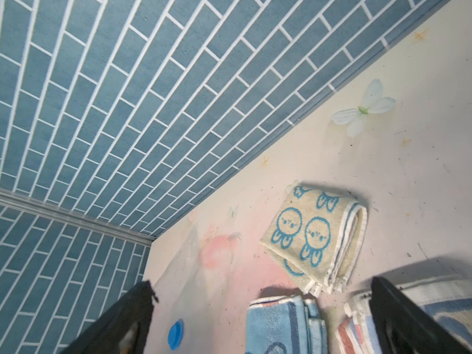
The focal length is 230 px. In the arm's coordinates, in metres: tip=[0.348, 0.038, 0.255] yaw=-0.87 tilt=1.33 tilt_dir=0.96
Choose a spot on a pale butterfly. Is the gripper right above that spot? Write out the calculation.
Pale butterfly: pixel (374, 105)
Spot straight below the gripper: (443, 348)
Offset right in the picture ≈ 0.050 m (measured parallel to the ground, though from here the point appears left of the landing spot)
Offset up in the picture ≈ 0.318 m
Picture right, in the arm's axes = (cos(yaw), sin(yaw)) = (cos(-0.87), sin(-0.87)) = (0.645, -0.764)
Picture up, in the arm's axes = (-sin(yaw), cos(yaw)) = (0.764, 0.645)
Move = offset right · picture right + offset up · picture up = 0.050 · (0.645, -0.764) + 0.318 · (0.764, 0.645) = (0.275, 0.167) m
Goal = tip + move = (0.348, 0.038) + (0.275, 0.167) = (0.623, 0.205) m
Distance to move = √(0.275² + 0.167²) = 0.322 m
Lined up (within 0.02 m)? 0.322 ≥ 0.02, so no
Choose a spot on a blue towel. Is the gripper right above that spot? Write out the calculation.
Blue towel: pixel (284, 326)
Spot straight below the gripper: (443, 348)
Offset right in the picture ≈ -0.178 m
Offset up in the picture ≈ 0.032 m
Picture right, in the arm's axes = (cos(yaw), sin(yaw)) = (cos(-0.87), sin(-0.87)) = (0.645, -0.764)
Picture up, in the arm's axes = (-sin(yaw), cos(yaw)) = (0.764, 0.645)
Move = offset right · picture right + offset up · picture up = -0.178 · (0.645, -0.764) + 0.032 · (0.764, 0.645) = (-0.090, 0.157) m
Goal = tip + move = (0.348, 0.038) + (-0.090, 0.157) = (0.258, 0.195) m
Distance to move = √((-0.090)² + 0.157²) = 0.181 m
Lined up (within 0.02 m)? 0.181 ≥ 0.02, so no
